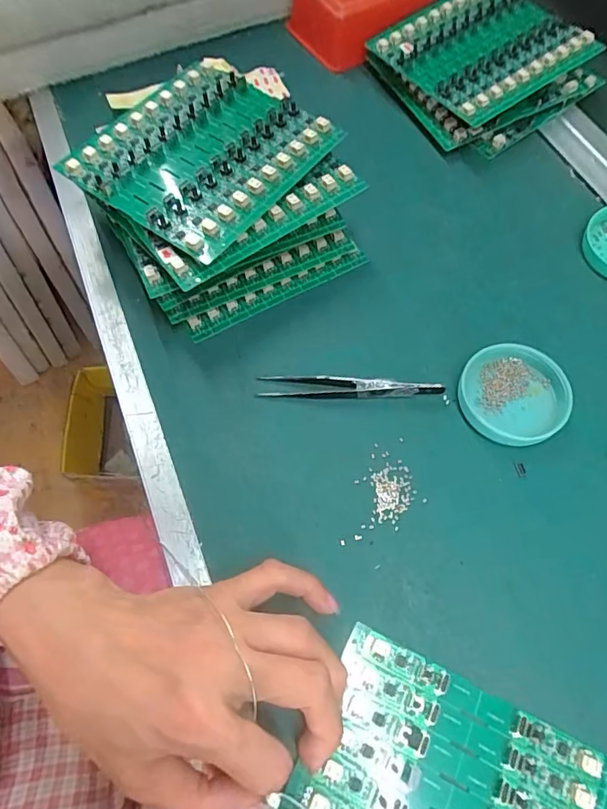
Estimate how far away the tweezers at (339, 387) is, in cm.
31.4
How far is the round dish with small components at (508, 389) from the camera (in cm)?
30.8
